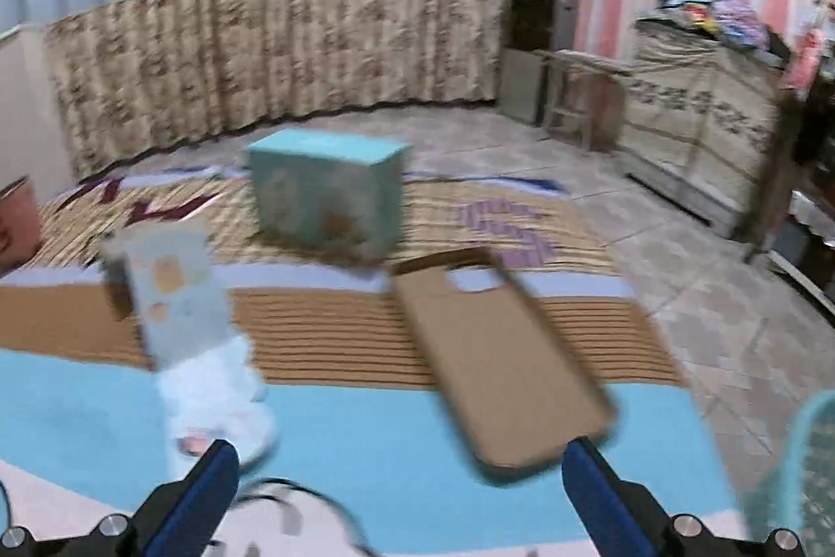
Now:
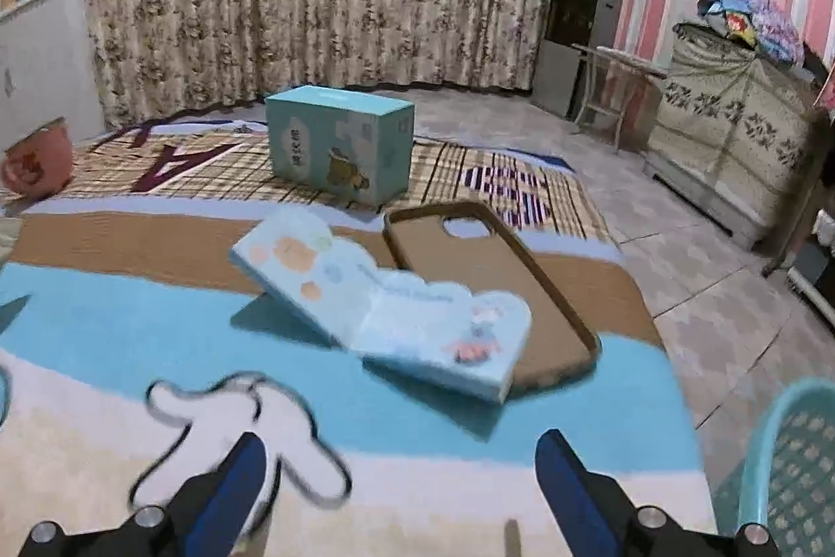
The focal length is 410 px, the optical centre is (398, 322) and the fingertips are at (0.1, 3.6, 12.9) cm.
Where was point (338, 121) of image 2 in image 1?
[328, 172]
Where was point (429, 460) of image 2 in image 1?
[478, 550]
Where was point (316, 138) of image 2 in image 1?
[304, 191]
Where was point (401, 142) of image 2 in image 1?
[394, 187]
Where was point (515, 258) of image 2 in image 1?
[527, 308]
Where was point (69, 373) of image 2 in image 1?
[66, 483]
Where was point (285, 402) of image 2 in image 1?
[320, 511]
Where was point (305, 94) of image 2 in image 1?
[287, 141]
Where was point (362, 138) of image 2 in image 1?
[355, 188]
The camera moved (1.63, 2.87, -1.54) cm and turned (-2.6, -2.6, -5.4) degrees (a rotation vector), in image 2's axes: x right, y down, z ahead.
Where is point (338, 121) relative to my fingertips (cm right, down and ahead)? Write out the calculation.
Same point in image 1: (328, 172)
Lens distortion: too large to triangulate
Estimated depth ≈ 24.8 cm
Right of the camera ≈ -4.0 cm
Down from the camera ≈ -13.4 cm
From the fingertips = (right, down, depth) - fingertips = (-4.0, -13.4, 24.8) - (0.1, 3.6, 12.9) = (-4.1, -17.0, 11.9) cm
Between the fingers? no
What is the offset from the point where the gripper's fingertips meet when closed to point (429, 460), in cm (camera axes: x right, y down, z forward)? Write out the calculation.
Same point in image 1: (478, 550)
Lens distortion: too large to triangulate
Estimated depth ≈ 14.9 cm
Right of the camera ≈ 1.2 cm
Down from the camera ≈ 5.2 cm
From the fingertips = (right, down, depth) - fingertips = (1.2, 5.2, 14.9) - (0.1, 3.6, 12.9) = (1.1, 1.6, 2.0) cm
Between the fingers? no
